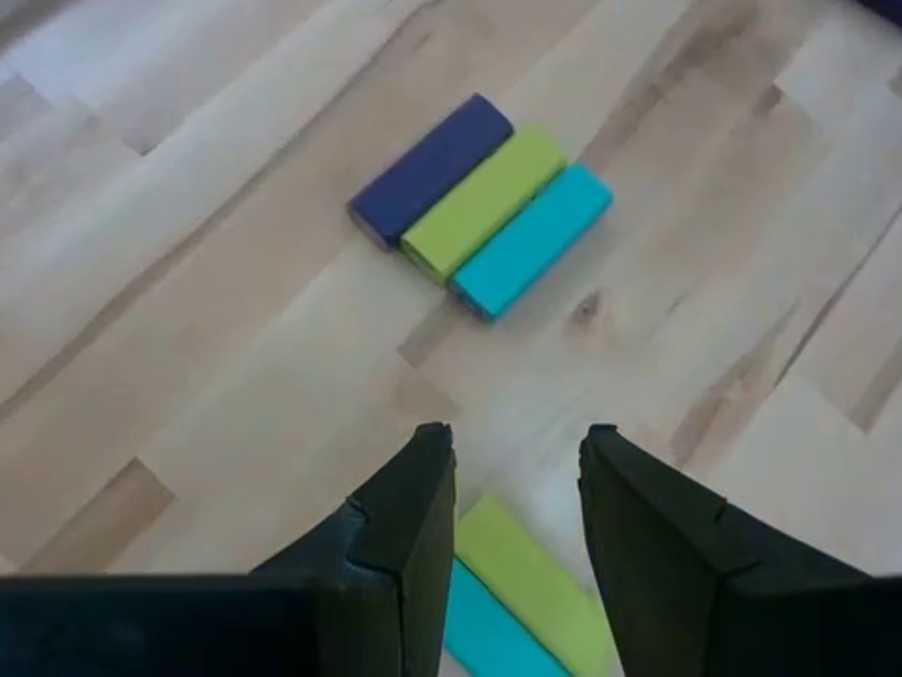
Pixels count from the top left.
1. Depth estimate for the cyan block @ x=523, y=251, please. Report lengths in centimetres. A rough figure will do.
25
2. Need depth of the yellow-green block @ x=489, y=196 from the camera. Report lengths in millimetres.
250
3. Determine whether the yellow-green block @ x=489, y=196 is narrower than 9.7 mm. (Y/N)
N
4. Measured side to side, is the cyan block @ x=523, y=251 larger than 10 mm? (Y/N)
Y
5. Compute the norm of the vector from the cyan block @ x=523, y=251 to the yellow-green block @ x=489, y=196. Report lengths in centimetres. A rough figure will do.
3
